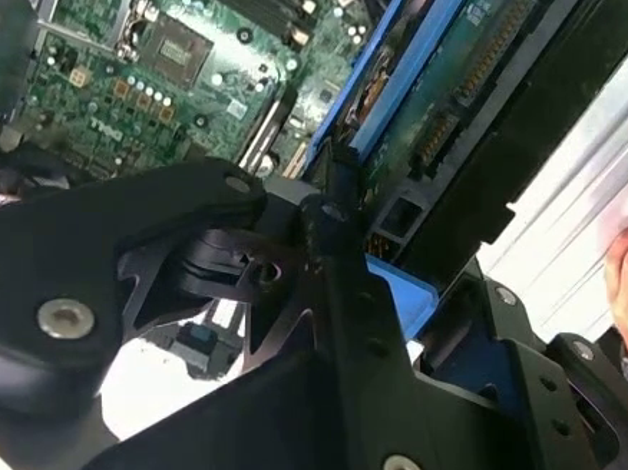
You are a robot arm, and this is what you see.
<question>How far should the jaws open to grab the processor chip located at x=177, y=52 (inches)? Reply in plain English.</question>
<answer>1.6 inches or so.</answer>
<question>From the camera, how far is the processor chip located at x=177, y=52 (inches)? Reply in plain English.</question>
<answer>Depth: 16.2 inches.</answer>
